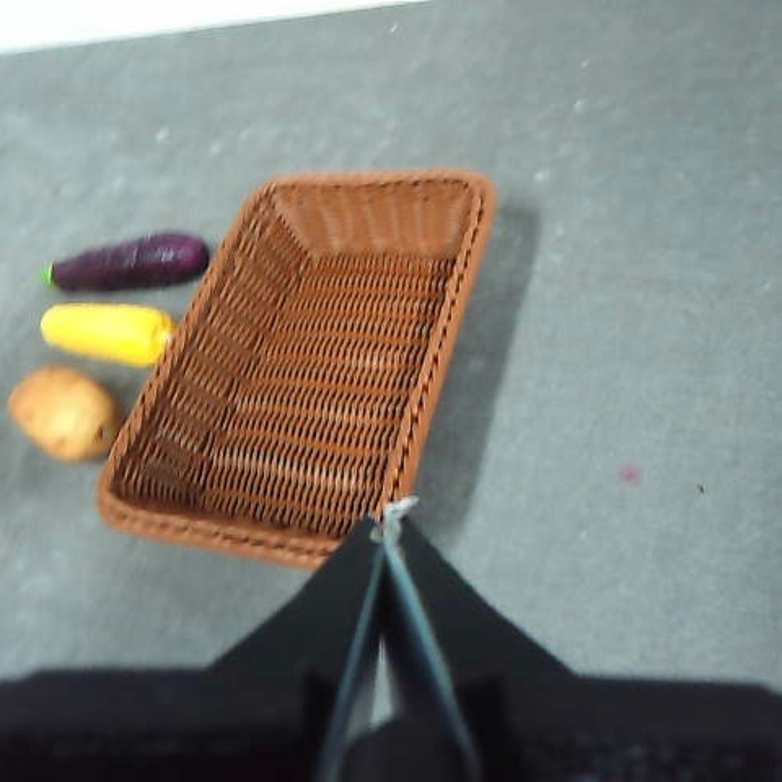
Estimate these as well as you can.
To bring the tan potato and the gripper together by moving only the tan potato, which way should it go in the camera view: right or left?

right

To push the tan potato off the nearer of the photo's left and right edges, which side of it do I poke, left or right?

right

